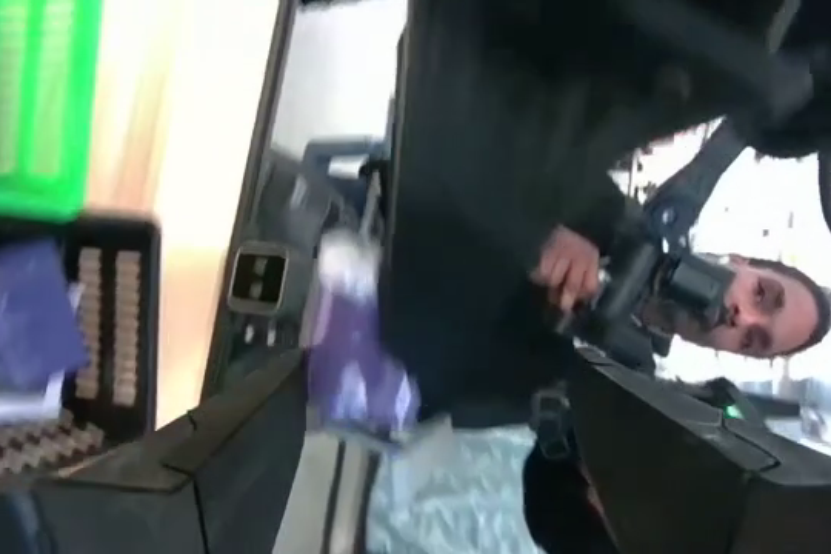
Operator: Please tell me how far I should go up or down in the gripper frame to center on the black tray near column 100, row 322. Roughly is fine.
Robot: down: 5 cm
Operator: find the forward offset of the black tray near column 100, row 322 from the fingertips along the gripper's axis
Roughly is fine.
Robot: 13 cm
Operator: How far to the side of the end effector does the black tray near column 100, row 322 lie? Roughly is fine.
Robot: left: 16 cm
